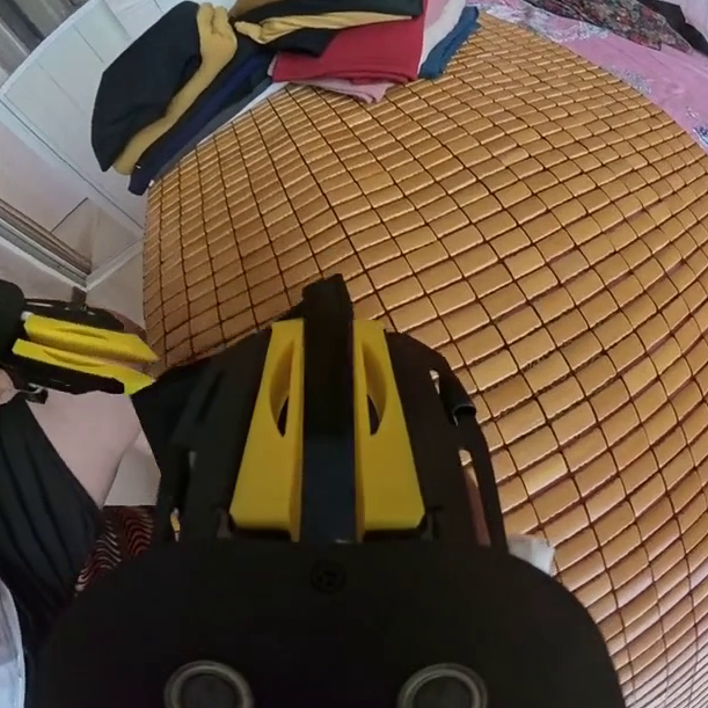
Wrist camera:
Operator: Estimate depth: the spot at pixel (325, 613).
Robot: approx. 4.3 centimetres
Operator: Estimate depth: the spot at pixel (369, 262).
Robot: approx. 32.7 centimetres
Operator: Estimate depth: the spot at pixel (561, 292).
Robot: approx. 27.4 centimetres
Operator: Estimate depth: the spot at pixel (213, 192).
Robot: approx. 43.8 centimetres
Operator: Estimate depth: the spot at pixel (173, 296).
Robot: approx. 38.7 centimetres
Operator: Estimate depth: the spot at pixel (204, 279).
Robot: approx. 38.0 centimetres
